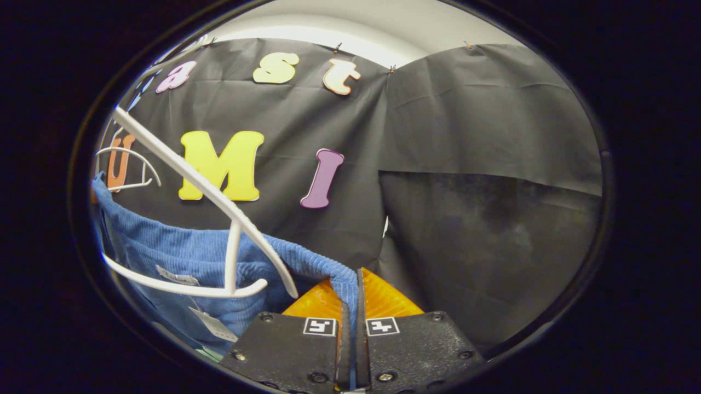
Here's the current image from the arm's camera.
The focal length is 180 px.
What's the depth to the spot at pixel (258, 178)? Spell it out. five hundred fifty-seven millimetres
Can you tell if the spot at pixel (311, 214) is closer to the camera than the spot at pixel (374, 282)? no
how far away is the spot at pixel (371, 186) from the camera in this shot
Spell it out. eight hundred five millimetres
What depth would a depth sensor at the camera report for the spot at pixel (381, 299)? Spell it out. ninety-five millimetres
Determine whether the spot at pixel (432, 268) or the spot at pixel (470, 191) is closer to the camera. the spot at pixel (470, 191)
